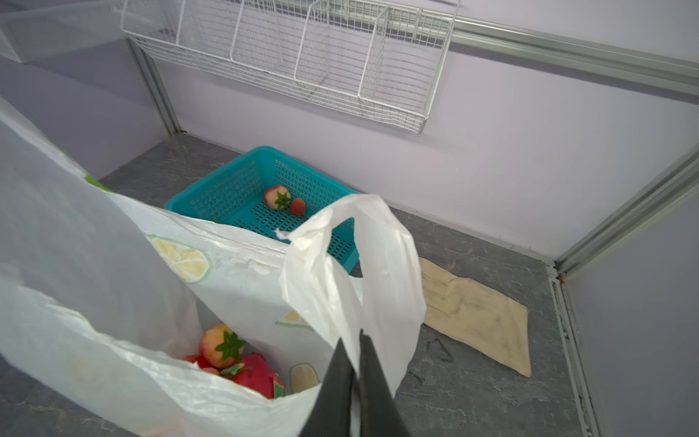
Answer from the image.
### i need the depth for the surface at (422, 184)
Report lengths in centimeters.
63 centimeters

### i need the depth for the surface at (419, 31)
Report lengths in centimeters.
41 centimeters

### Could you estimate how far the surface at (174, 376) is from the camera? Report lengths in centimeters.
15 centimeters

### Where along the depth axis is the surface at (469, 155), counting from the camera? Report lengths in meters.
0.55 meters

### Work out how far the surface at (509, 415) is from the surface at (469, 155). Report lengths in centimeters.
45 centimeters

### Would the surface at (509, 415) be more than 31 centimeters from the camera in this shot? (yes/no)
Yes

